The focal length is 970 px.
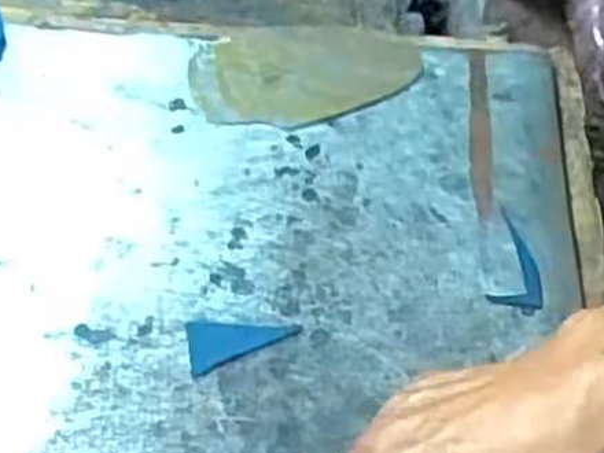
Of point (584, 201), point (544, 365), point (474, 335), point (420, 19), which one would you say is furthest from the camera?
point (420, 19)

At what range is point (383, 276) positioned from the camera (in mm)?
517

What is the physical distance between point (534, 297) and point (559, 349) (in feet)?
0.525

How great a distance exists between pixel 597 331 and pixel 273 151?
273 millimetres

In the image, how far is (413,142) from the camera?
1.900ft

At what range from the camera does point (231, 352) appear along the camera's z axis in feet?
1.581

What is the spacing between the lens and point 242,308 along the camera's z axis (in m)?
0.500

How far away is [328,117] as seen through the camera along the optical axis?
0.593 m

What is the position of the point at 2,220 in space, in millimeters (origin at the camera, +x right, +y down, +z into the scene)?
(-163, -3, 532)

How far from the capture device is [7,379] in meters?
0.466

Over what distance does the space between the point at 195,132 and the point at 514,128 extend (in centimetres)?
19.3

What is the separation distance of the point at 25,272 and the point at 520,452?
28.8cm

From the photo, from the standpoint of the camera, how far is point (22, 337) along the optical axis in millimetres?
483

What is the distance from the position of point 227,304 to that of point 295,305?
3.5cm

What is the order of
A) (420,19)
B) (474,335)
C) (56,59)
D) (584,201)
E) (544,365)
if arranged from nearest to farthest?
(544,365), (474,335), (584,201), (56,59), (420,19)

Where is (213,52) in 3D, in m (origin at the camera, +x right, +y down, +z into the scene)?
(-0.057, -0.112, 0.623)

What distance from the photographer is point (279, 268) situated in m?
0.520

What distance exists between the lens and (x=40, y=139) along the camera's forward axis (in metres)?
0.573

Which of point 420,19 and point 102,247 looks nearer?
point 102,247

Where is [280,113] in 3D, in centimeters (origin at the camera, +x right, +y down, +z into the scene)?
(-1.3, -7.0, 59.5)

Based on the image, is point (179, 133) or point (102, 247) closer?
point (102, 247)

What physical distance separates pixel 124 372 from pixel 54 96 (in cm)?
19.9

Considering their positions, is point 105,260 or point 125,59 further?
point 125,59
